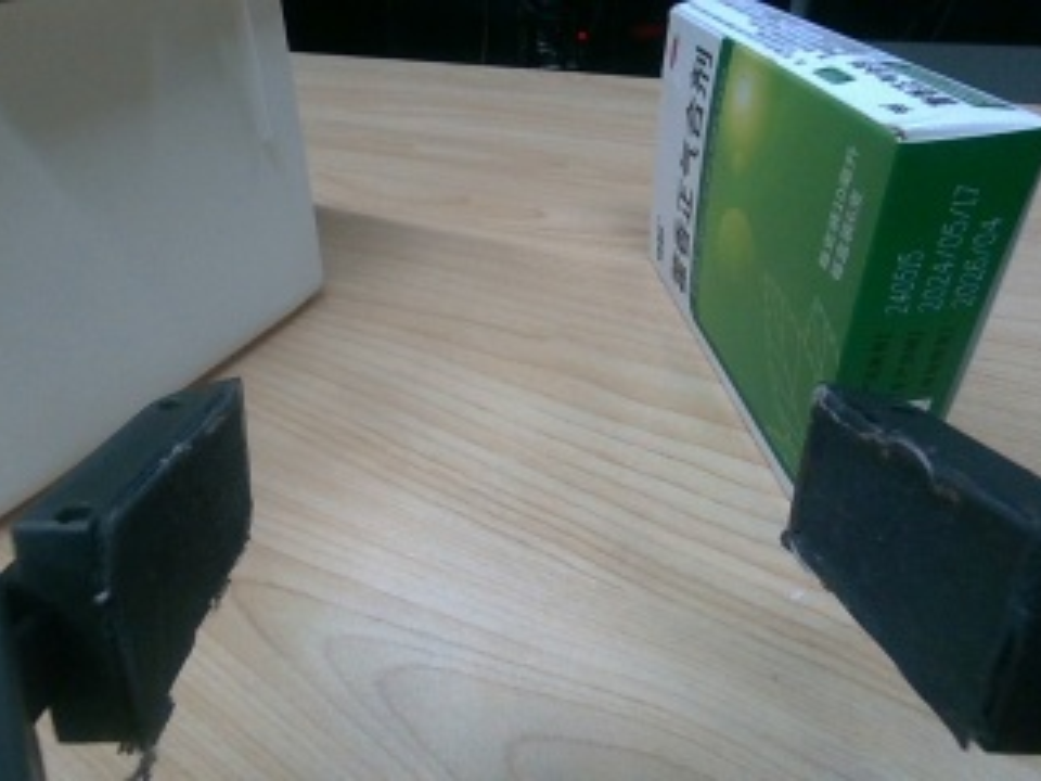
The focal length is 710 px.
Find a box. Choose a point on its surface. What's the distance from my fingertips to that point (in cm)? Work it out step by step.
Where the fingertips would meet: at (506, 431), depth ≈ 11.2 cm
Box: at (850, 170), depth ≈ 13.6 cm
Forward = object depth - fingertip depth = 13.6 - 11.2 = 2.4 cm
Right of the fingertips ≈ 6.8 cm
Down from the fingertips ≈ -4.9 cm
Total distance = sqrt(forward^2 + right^2 + down^2) = sqrt(2.4^2 + 6.8^2 + (-4.9)^2) = 8.7 cm
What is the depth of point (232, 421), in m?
0.089
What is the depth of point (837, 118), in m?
0.139
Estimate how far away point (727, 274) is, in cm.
20.3
